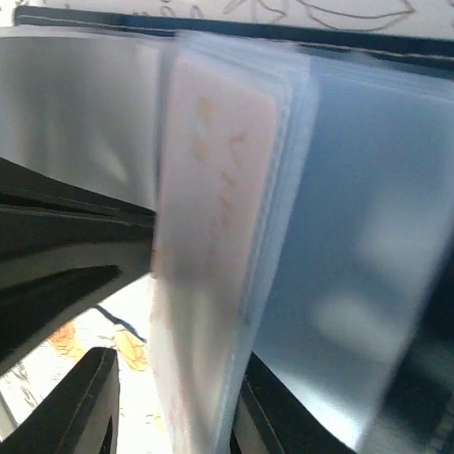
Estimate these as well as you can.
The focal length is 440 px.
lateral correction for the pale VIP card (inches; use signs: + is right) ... +0.3
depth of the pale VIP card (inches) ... 3.1
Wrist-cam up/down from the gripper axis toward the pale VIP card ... up
